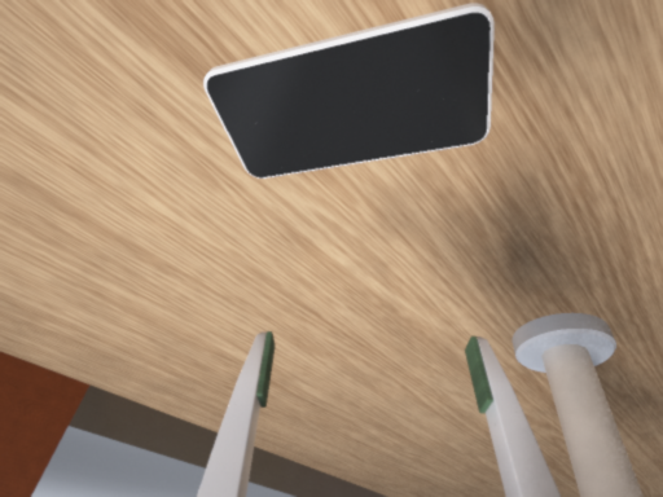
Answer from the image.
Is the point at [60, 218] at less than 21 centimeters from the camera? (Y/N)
N
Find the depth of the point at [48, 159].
Relative to the camera, the point at [48, 159] sits at a depth of 29 centimeters.
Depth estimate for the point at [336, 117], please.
The camera is separated from the point at [336, 117] by 23 centimeters.
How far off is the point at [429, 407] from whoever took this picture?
The camera sees the point at [429, 407] at a depth of 57 centimeters.
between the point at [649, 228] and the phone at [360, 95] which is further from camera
From the camera's viewpoint, the farther of the point at [649, 228] and the phone at [360, 95] is the point at [649, 228].
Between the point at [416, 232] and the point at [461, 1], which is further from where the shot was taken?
As for the point at [461, 1] and the point at [416, 232], the farther away is the point at [416, 232].
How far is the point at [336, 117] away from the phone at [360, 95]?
The vector from the point at [336, 117] to the phone at [360, 95] has a length of 2 centimeters.
